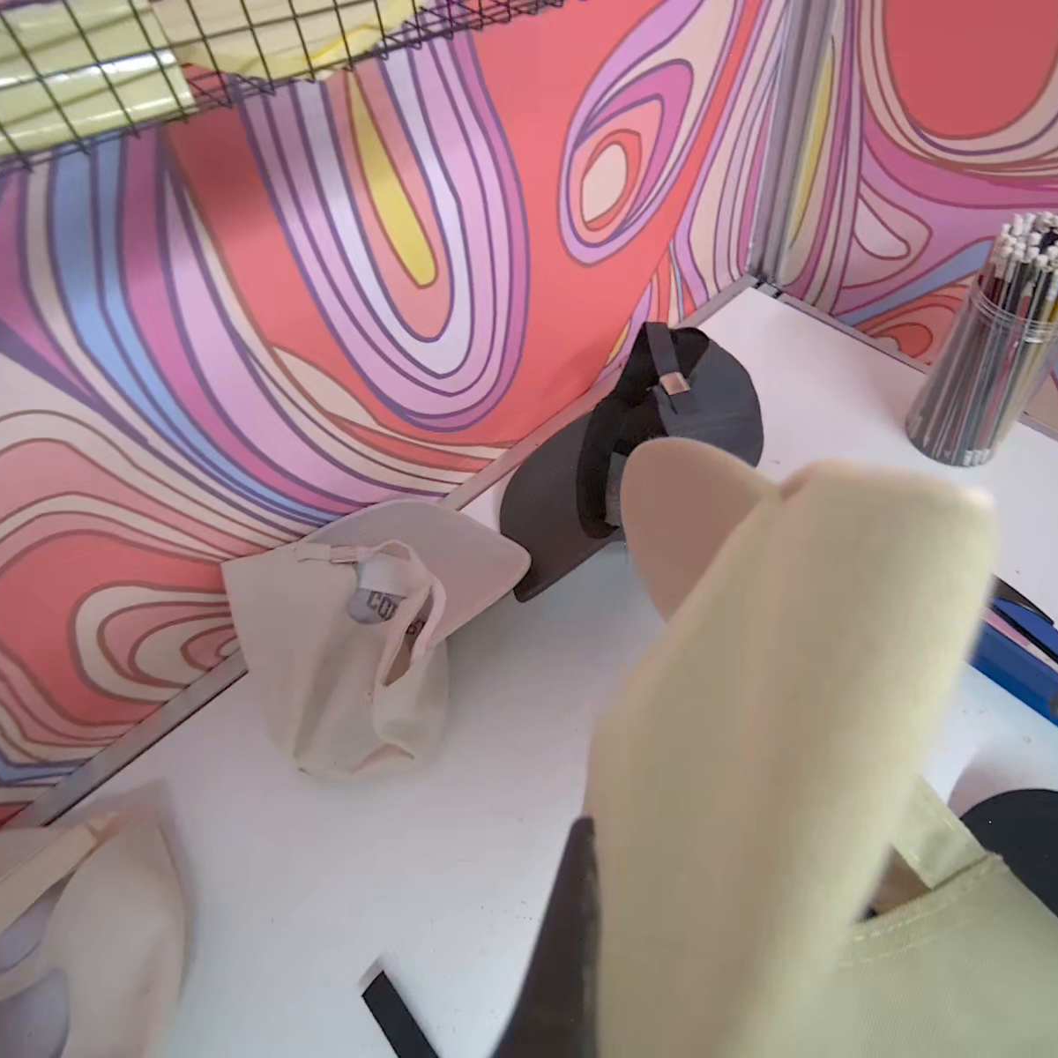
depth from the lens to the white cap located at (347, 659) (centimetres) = 45.4
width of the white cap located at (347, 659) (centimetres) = 18.7
